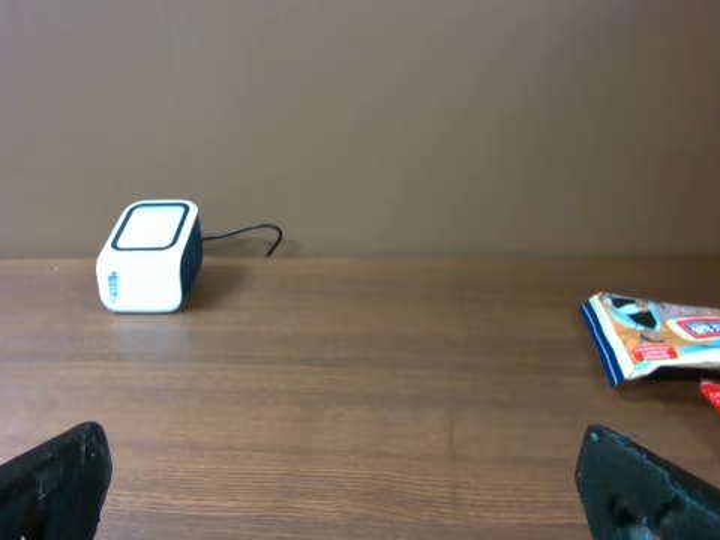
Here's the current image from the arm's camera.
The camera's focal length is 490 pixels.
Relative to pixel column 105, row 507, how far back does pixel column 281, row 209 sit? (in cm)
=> 33.0cm
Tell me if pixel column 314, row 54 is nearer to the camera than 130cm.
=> yes
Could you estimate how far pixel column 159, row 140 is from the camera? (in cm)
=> 58.8cm
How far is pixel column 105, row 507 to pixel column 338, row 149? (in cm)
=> 43.8cm
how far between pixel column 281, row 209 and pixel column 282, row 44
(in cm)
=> 19.5cm
